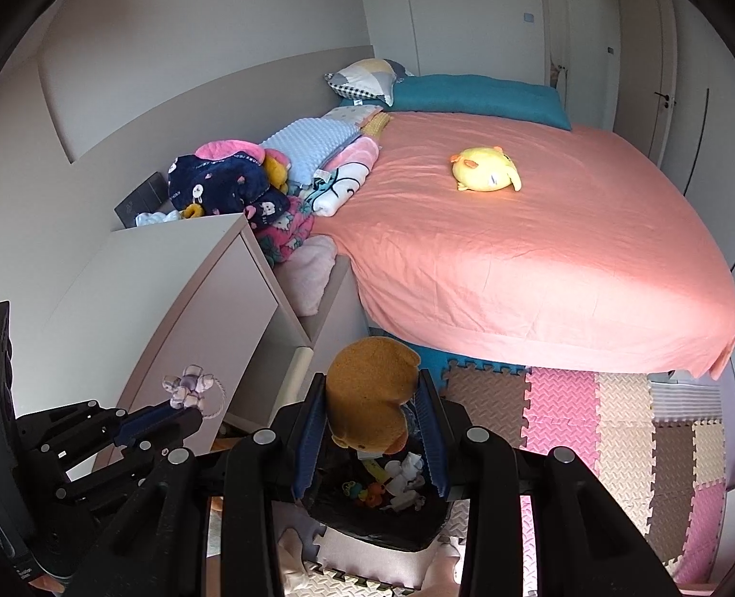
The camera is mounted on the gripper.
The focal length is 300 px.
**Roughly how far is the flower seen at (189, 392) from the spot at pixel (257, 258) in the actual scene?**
11.1 inches.

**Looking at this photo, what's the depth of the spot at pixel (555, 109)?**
47.4 inches.

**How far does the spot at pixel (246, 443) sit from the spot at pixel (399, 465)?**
32.2 inches.

